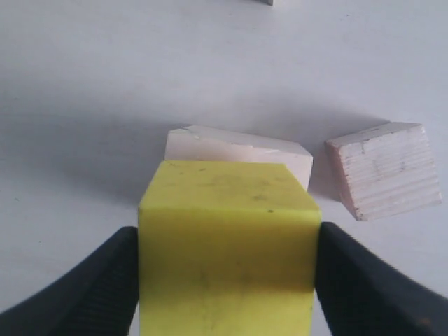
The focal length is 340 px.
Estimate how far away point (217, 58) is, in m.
0.260
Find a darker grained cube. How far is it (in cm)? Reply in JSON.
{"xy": [384, 170], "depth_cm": 20.8}
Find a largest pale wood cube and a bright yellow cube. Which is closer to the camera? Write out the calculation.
Largest pale wood cube: pixel (239, 155), depth: about 18.7 cm
Bright yellow cube: pixel (228, 210), depth: about 10.5 cm
Comparison: 10.5 < 18.7
Closer to the camera: bright yellow cube
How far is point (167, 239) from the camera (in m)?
0.106
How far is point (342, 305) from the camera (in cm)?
9.2
